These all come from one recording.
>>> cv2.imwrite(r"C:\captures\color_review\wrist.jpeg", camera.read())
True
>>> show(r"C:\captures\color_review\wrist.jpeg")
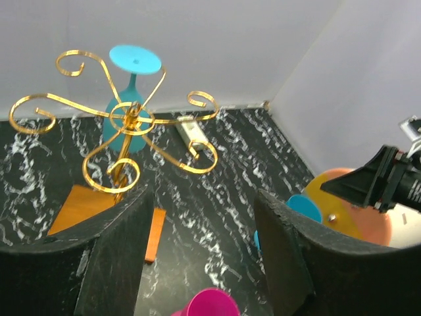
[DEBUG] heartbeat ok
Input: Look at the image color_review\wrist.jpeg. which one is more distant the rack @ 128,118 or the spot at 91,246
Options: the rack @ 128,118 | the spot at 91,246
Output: the rack @ 128,118
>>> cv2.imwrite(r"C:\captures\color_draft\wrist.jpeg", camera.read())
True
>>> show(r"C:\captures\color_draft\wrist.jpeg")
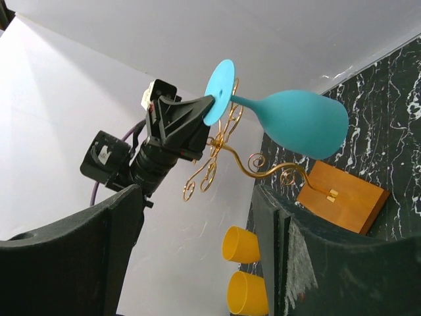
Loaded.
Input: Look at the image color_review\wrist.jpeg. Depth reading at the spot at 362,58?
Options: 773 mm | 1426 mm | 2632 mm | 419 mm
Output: 773 mm
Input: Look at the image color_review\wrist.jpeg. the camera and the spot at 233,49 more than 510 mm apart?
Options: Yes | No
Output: Yes
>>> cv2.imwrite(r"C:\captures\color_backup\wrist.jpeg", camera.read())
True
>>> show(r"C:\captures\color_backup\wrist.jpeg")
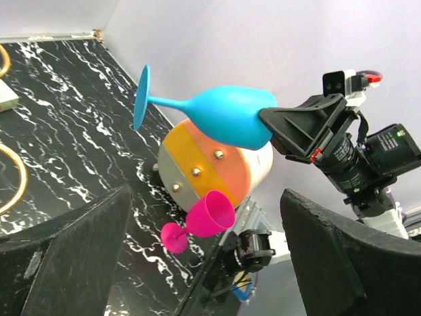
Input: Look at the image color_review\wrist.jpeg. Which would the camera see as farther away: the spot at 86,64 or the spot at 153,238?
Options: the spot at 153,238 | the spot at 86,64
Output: the spot at 86,64
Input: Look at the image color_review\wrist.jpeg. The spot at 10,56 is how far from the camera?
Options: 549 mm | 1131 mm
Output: 549 mm
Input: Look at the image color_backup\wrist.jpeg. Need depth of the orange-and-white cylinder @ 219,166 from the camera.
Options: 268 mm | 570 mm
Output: 570 mm
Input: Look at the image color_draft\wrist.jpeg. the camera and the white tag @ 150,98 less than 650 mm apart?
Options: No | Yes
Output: Yes
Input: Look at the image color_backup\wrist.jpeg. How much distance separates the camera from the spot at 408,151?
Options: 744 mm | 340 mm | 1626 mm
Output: 340 mm
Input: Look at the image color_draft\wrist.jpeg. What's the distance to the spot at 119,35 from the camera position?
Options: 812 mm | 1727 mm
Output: 812 mm
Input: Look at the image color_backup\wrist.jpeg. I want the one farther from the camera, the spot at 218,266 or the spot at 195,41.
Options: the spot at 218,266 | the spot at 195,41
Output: the spot at 195,41
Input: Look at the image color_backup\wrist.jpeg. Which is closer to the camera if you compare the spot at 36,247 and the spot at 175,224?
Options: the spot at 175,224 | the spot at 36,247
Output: the spot at 36,247
